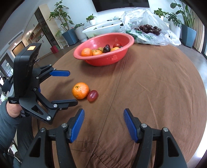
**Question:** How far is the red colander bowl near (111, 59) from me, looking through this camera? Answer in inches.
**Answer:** 7.4 in.

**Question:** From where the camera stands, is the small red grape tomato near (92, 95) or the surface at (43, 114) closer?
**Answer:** The surface at (43, 114).

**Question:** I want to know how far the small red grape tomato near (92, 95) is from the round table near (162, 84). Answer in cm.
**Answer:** 15.6 cm.

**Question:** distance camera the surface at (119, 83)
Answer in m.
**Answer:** 0.175 m.

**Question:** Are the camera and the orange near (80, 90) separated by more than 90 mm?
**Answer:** Yes.

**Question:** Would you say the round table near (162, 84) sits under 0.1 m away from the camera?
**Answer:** No.

